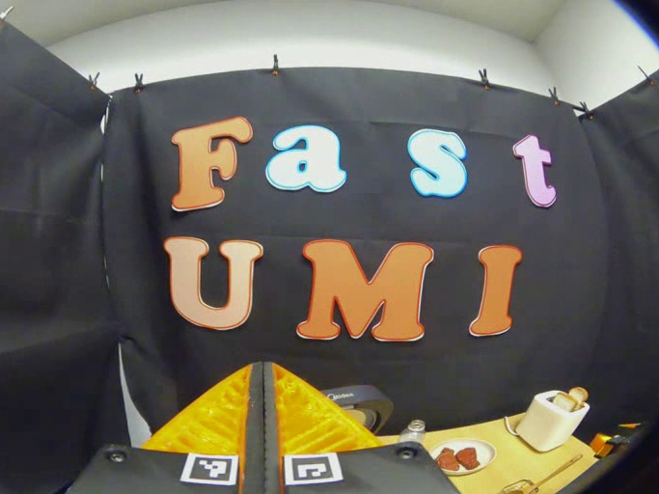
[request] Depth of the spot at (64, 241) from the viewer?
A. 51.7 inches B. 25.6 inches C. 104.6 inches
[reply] B.
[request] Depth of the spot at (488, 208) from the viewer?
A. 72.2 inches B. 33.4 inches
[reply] B.
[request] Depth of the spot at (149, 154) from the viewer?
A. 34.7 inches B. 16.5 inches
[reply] A.
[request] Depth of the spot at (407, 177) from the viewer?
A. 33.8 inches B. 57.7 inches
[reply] A.
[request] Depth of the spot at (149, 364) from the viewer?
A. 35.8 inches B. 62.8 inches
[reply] A.
